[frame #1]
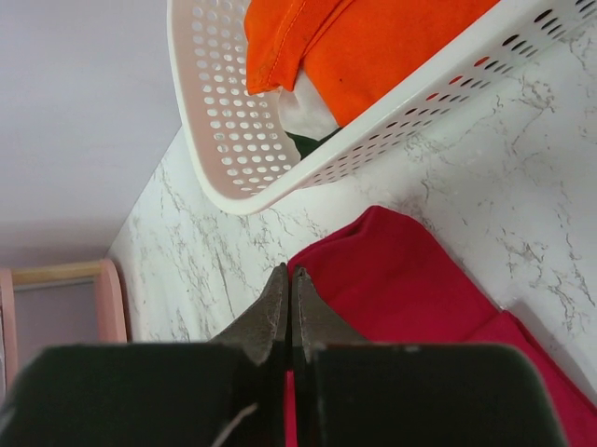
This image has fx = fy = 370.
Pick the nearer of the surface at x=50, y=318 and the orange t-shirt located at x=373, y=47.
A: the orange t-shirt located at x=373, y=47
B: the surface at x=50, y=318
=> A
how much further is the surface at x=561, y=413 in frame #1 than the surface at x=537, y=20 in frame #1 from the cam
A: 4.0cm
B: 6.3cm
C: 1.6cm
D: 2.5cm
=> A
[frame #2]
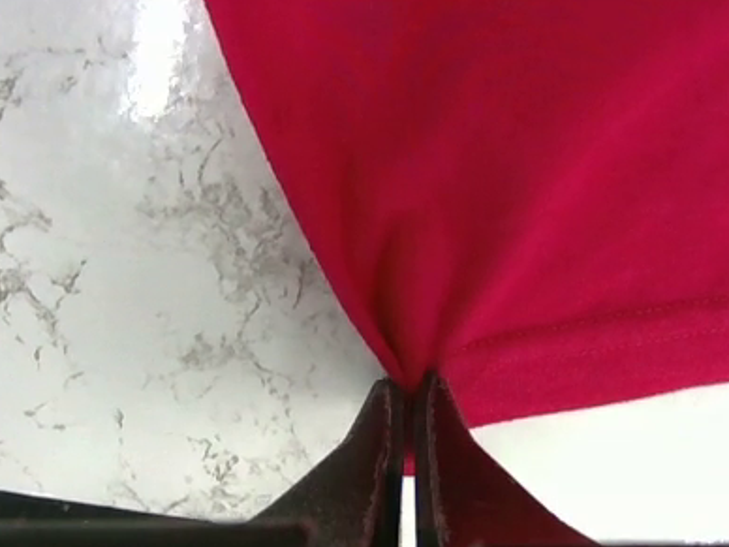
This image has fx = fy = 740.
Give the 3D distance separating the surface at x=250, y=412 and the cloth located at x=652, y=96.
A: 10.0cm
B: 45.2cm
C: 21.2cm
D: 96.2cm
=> A
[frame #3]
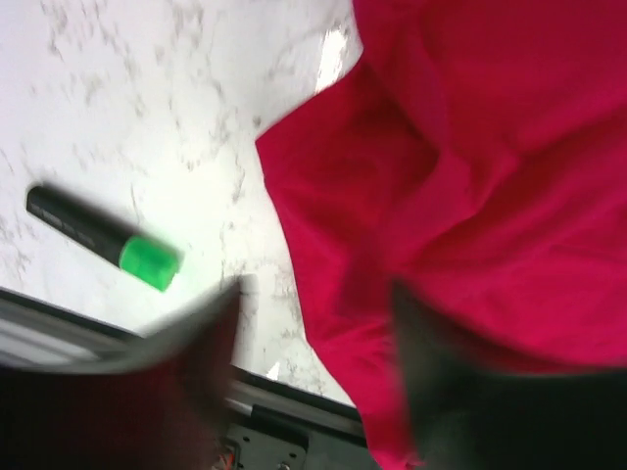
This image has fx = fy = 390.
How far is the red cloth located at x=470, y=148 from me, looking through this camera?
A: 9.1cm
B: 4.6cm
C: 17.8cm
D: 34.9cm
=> C
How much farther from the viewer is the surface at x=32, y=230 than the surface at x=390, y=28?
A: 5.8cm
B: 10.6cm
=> B
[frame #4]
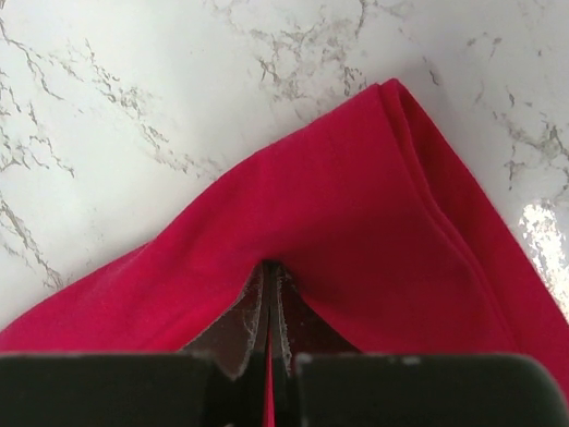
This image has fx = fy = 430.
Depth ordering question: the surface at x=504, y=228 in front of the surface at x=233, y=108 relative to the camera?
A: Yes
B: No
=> A
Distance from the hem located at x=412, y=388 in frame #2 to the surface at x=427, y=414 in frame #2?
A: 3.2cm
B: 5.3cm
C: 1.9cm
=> C
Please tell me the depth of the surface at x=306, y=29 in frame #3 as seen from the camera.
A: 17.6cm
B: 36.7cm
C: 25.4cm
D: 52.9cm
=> A
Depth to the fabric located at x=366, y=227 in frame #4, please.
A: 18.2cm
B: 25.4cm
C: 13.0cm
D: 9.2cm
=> C
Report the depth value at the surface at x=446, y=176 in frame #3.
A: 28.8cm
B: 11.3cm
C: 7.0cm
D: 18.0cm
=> D
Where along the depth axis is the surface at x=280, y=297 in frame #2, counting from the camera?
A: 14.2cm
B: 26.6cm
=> A
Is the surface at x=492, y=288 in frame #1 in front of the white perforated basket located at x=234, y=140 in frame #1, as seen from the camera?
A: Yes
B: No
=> A
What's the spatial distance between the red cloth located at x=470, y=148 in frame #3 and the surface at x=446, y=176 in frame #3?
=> 1.7cm
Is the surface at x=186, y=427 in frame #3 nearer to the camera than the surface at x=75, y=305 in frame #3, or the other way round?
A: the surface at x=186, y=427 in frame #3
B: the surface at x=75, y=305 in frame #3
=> A
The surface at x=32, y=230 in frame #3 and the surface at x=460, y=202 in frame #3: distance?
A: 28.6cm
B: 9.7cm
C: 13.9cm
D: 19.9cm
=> A
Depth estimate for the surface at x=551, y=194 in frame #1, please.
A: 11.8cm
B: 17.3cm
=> B
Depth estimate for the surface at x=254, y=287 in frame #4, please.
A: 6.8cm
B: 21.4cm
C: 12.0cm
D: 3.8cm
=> C
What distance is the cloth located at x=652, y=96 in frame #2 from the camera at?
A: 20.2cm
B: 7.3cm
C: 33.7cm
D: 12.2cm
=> D
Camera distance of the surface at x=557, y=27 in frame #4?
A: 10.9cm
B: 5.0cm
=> A
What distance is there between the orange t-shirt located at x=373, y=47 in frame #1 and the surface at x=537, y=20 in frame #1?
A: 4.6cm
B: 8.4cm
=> B
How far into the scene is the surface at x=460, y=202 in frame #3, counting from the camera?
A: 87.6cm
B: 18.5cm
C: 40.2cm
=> B
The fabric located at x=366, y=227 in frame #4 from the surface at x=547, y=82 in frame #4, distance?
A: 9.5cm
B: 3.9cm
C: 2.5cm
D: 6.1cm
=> D
